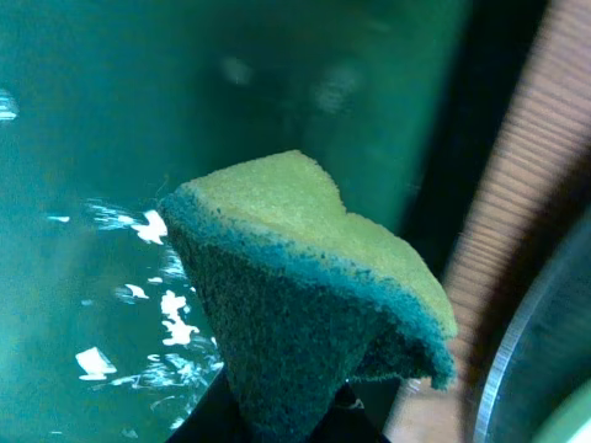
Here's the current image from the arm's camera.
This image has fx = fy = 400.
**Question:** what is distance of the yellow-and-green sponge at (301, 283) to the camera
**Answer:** 5.7cm.

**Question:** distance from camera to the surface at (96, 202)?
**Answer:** 14.3cm.

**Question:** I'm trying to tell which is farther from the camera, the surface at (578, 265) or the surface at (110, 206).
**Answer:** The surface at (578, 265).

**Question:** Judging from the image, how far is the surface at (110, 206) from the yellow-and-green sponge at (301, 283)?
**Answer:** 11.3cm.

